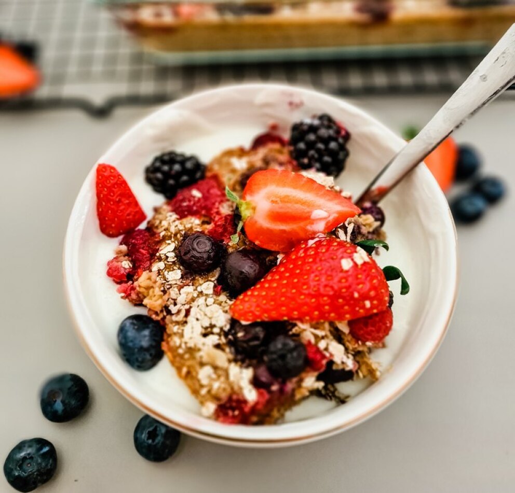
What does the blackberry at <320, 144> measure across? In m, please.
About 0.019 m.
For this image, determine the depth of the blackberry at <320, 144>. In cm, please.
The depth is 24.5 cm.
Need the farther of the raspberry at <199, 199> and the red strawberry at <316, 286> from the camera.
The raspberry.
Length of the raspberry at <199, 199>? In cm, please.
Around 1.8 cm long.
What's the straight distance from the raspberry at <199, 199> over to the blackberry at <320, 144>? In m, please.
About 0.044 m apart.
